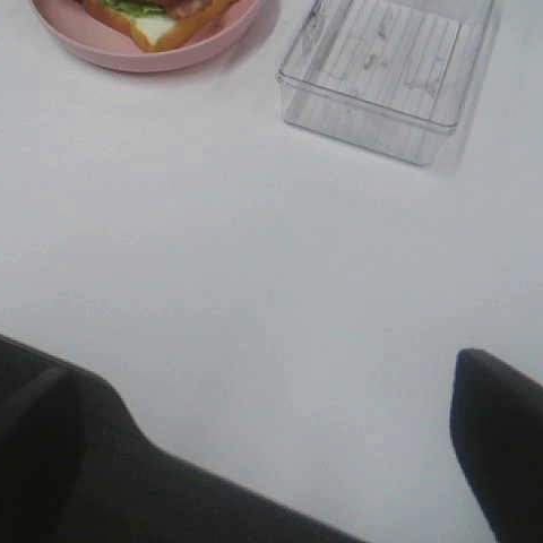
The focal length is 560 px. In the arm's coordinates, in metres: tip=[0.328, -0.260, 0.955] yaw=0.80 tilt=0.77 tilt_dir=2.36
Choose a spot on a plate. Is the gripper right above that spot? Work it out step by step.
Plate: at (94, 42)
Spot straight below the gripper: (241, 457)
Error right in the picture ≈ -0.125 m
Error up in the picture ≈ 0.329 m
Picture right, in the arm's axes = (cos(yaw), sin(yaw)) = (cos(0.80), sin(0.80)) = (0.697, 0.717)
Picture up, in the arm's axes = (-sin(yaw), cos(yaw)) = (-0.717, 0.697)
Move = error right · picture right + error up · picture up = -0.125 · (0.697, 0.717) + 0.329 · (-0.717, 0.697) = (-0.323, 0.140) m
New position = tip + move = (0.328, -0.260) + (-0.323, 0.140) = (0.005, -0.120) m
Length of the move = √((-0.323)² + 0.140²) = 0.352 m
Lined up (within 0.02 m)? 0.352 ≥ 0.02, so no
